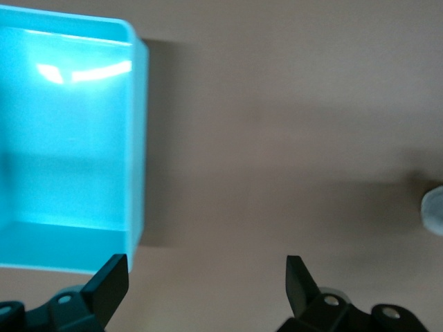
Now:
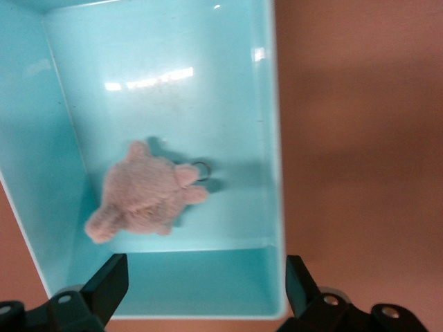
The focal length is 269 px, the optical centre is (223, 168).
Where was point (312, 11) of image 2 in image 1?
[182, 77]
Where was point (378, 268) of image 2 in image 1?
[216, 258]
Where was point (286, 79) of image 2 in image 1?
[162, 116]
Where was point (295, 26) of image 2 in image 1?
[171, 83]
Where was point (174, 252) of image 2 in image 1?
[65, 226]
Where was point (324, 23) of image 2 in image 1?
[190, 86]
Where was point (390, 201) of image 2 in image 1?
[225, 211]
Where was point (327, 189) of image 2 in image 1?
[184, 196]
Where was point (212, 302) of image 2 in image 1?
[79, 262]
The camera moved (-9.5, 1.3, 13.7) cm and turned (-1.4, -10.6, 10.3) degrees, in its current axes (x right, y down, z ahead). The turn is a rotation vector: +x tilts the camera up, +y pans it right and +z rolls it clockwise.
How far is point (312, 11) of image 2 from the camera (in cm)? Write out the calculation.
In image 1: (182, 77)
Lens distortion: small
Corrected for the turn = (182, 77) rotated by (1.4, 10.6, -10.3) degrees = (216, 76)
Parallax in x = 216 - 312 = -96 px
Pixels from centre = 216 - 223 = -7 px
Depth = (focal length * move right - pixels from centre * move ahead) / parallax = (269 * (-9.5) - (-7) * 13.7) / (-96) = (-2555.5 - (-95.9)) / (-96) = -2459.6 / (-96) = 25.6 cm
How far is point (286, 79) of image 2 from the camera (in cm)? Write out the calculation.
In image 1: (162, 116)
Lens distortion: small
Corrected for the turn = (162, 116) rotated by (1.4, 10.6, -10.3) degrees = (204, 118)
Parallax in x = 204 - 286 = -82 px
Pixels from centre = 204 - 223 = -19 px
Depth = (focal length * move right - pixels from centre * move ahead) / parallax = (269 * (-9.5) - (-19) * 13.7) / (-82) = (-2555.5 - (-260.3)) / (-82) = -2295.2 / (-82) = 28.0 cm
